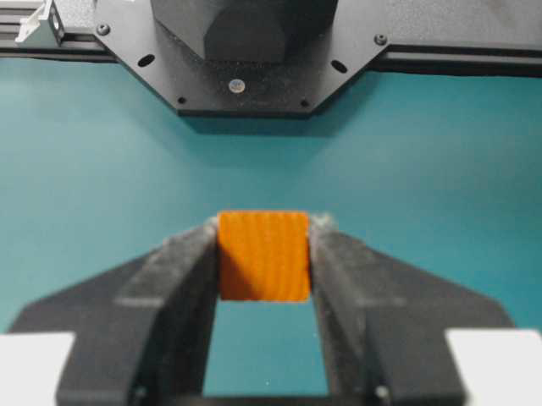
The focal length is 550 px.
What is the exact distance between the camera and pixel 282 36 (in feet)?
1.006

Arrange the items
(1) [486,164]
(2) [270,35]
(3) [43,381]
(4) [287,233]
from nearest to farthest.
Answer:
(3) [43,381], (4) [287,233], (2) [270,35], (1) [486,164]

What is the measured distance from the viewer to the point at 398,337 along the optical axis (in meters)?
0.078

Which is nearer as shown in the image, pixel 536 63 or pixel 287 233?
pixel 287 233

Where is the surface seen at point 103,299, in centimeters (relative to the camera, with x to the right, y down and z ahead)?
(-2.6, 1.4, 8.7)

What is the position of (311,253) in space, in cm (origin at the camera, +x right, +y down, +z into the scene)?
(1.1, 1.1, 14.2)

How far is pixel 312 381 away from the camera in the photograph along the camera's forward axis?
27.3 cm

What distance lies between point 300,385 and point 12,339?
0.701 feet

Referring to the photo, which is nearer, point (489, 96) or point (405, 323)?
point (405, 323)

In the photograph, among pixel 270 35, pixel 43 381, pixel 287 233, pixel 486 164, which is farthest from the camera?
pixel 486 164

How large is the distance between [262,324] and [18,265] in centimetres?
13.1

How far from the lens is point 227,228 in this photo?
143 millimetres

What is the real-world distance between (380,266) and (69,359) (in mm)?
59

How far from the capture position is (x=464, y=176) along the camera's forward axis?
33.7cm

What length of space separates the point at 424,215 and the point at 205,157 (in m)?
0.133

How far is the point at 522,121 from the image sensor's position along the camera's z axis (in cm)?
35.9

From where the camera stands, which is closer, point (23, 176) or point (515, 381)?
point (515, 381)

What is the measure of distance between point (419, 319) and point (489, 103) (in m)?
0.321

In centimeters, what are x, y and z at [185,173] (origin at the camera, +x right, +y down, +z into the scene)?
(-4.8, -2.2, 32.1)

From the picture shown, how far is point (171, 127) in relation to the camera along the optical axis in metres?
0.335

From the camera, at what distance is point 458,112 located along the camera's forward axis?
14.11 inches

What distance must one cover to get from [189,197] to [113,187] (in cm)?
4.3

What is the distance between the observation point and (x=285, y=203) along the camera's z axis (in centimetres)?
31.8
